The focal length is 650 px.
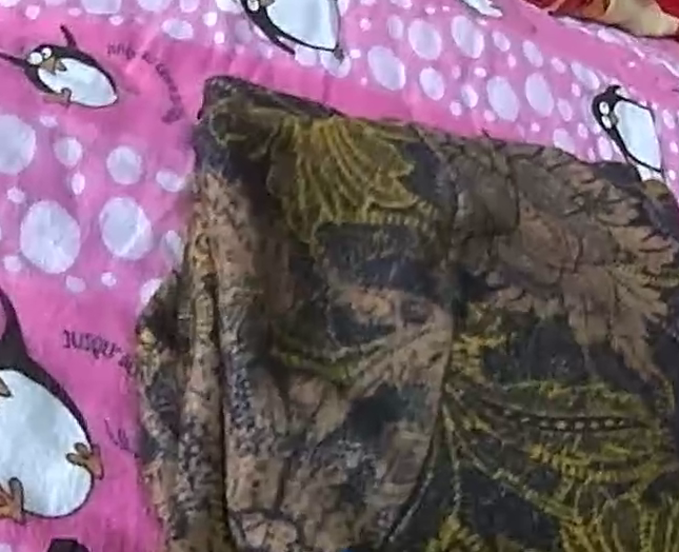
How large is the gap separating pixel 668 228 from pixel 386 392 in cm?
18.4

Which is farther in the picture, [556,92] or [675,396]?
[556,92]

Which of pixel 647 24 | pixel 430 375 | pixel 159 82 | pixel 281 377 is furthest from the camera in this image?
pixel 647 24

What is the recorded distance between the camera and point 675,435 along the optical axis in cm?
18.8

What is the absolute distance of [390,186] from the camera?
200 millimetres

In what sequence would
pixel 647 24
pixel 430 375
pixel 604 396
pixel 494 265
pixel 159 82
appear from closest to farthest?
pixel 430 375 < pixel 604 396 < pixel 494 265 < pixel 159 82 < pixel 647 24

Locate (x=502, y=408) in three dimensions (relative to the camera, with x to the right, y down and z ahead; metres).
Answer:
(0.043, 0.033, 0.163)

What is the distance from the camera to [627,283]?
23.6 cm

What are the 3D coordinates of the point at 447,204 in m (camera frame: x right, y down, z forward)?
(0.034, -0.023, 0.199)

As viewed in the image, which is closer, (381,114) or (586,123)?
(381,114)

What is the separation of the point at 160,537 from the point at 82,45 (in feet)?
0.637

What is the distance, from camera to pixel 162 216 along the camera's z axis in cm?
19.8

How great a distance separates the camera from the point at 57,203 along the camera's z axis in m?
0.181

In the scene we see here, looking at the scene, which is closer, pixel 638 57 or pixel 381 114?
pixel 381 114

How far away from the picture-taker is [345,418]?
0.140 m

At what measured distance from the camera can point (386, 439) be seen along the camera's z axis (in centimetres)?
14.1

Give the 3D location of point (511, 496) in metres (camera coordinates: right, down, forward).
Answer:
(0.044, 0.052, 0.148)

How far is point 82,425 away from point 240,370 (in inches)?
1.82

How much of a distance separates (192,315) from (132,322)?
30mm

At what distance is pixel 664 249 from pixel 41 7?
0.904 feet

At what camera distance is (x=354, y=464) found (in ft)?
0.439

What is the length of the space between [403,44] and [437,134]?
0.089 meters

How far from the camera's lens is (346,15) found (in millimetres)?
290
